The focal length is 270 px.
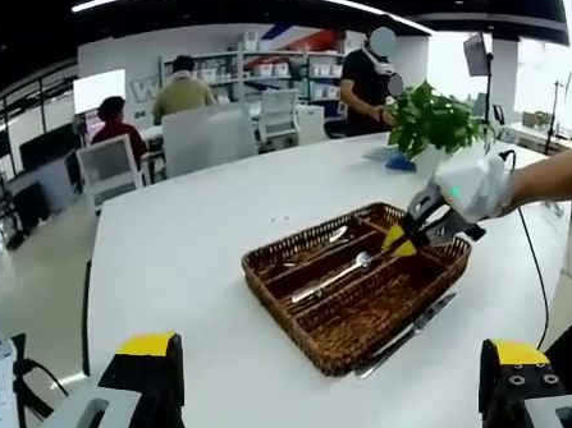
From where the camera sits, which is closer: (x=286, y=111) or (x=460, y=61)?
(x=286, y=111)

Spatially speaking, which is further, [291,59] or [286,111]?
[291,59]

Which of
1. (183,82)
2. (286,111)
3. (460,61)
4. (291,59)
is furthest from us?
(460,61)

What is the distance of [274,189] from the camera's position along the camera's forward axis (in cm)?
84.6

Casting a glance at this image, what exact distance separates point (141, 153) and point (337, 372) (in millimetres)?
2100

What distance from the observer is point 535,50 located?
8.478ft

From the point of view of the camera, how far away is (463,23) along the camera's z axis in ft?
11.673

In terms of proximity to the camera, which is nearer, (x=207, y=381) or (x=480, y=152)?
(x=480, y=152)

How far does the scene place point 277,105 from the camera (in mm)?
2796

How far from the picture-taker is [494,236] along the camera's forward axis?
49.7 centimetres

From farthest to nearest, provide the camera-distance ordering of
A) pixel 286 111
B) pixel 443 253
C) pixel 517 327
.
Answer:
pixel 286 111 > pixel 443 253 > pixel 517 327

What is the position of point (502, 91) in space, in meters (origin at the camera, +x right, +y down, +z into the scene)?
(4.023, -2.427, 3.548)

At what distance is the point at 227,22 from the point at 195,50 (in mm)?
852

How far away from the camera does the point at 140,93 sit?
4469 millimetres

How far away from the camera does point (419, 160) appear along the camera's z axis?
87.5 centimetres

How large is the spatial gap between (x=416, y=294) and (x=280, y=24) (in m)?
6.120

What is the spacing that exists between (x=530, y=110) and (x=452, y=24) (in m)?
2.443

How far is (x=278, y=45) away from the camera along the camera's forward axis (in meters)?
5.000

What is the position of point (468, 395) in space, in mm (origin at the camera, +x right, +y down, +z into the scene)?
(210, 229, 218)

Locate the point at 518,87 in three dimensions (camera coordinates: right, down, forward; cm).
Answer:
(418.5, -242.8, 319.9)

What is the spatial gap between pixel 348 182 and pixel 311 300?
0.535 meters

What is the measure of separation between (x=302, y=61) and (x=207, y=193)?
11.827 ft

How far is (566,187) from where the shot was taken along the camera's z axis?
0.670ft
